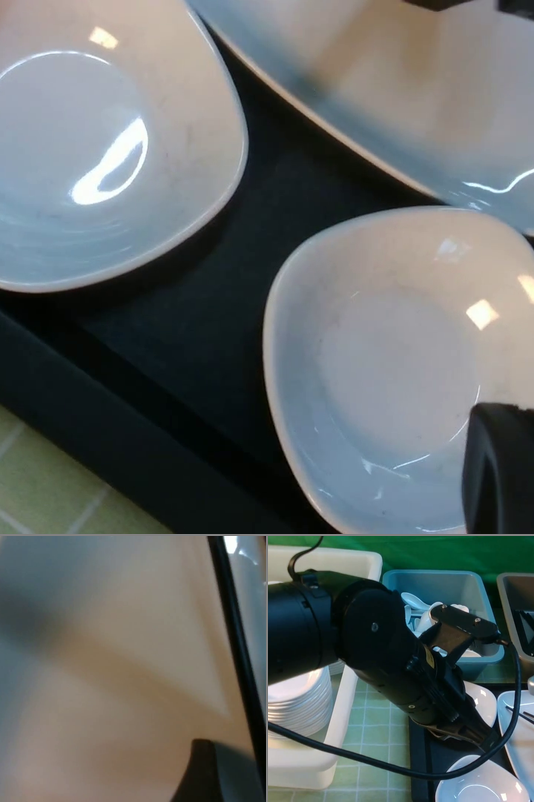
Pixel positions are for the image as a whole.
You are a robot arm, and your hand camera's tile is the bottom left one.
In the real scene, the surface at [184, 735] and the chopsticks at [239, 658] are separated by 0.03m, point to point.
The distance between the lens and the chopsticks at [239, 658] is 0.11m.
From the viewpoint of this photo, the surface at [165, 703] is 0.11m away.
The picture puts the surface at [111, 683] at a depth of 0.11m.
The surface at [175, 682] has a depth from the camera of 0.11m.
